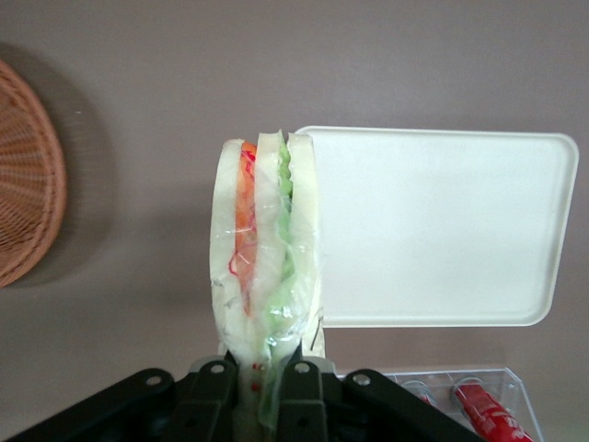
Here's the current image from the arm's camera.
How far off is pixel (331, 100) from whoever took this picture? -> 17.2 inches
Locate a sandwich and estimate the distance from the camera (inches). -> (265, 267), 5.1 inches
